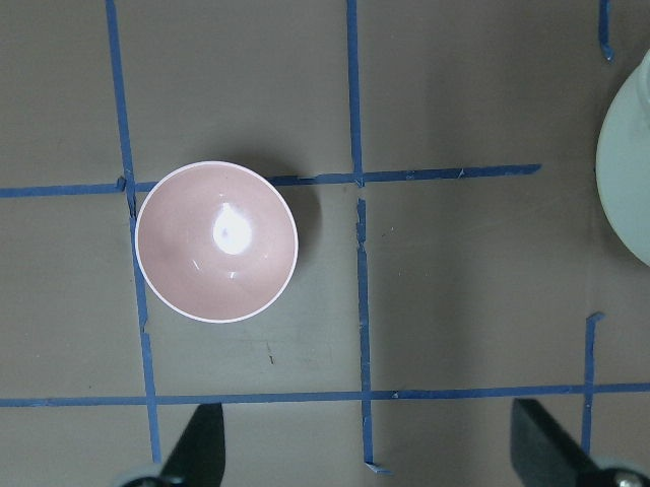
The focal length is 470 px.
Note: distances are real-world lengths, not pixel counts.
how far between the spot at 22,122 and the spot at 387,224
39.5 centimetres

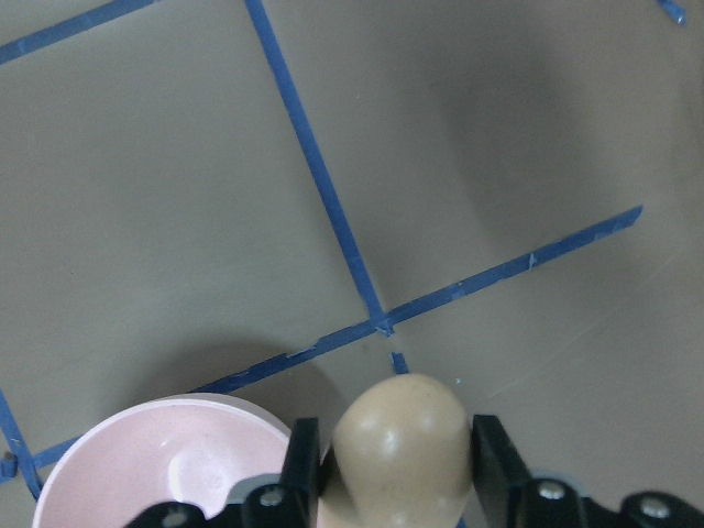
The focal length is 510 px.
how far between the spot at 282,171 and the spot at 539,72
17.7 centimetres

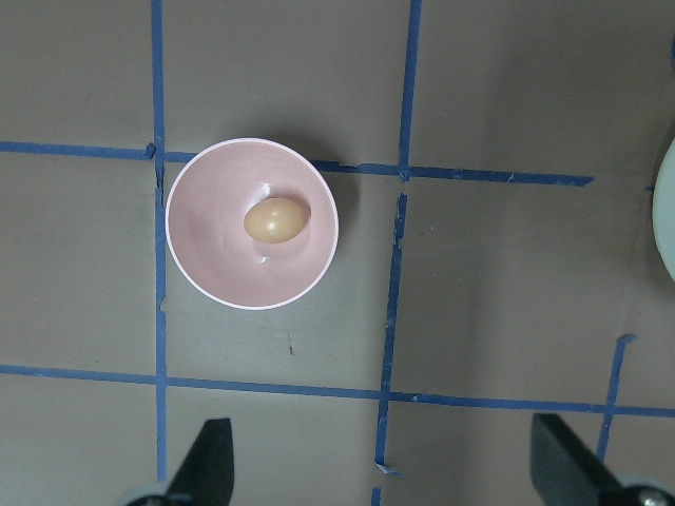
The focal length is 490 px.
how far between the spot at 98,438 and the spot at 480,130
52.3 centimetres

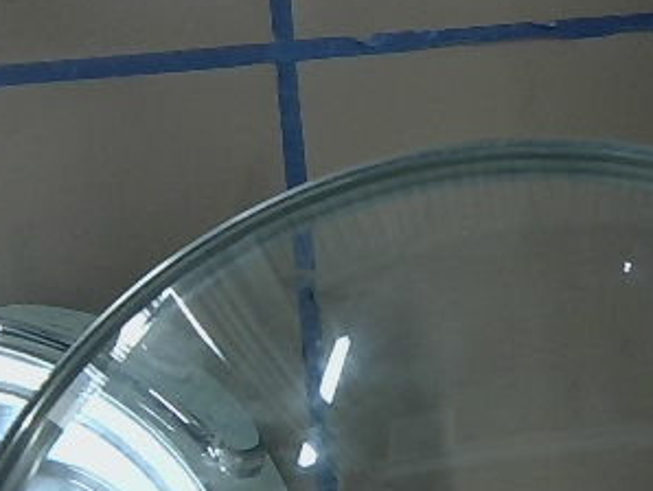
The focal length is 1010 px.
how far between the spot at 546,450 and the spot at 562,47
19.4 centimetres

